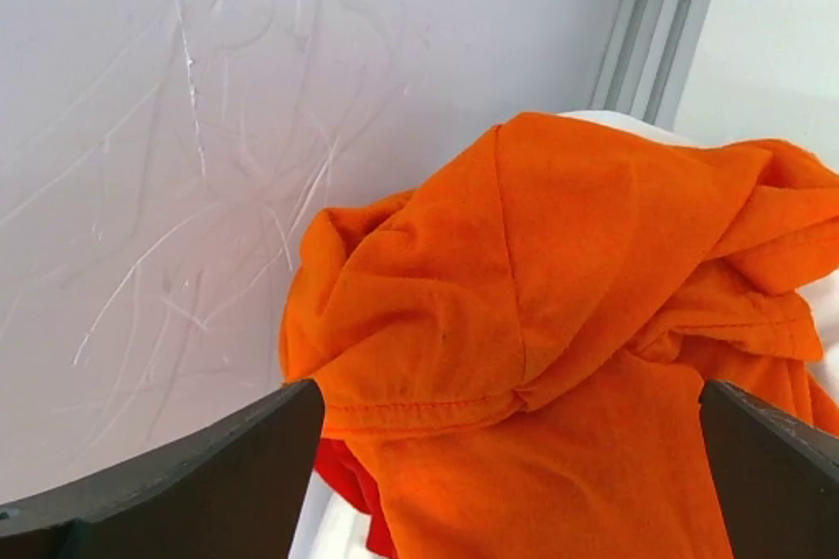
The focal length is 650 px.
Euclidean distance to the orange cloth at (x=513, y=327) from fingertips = 3.2 cm
